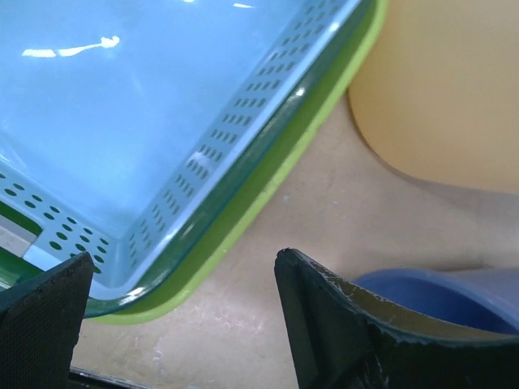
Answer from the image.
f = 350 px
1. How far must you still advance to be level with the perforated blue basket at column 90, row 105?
Around 15.4 centimetres
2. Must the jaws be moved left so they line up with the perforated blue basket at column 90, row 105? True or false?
True
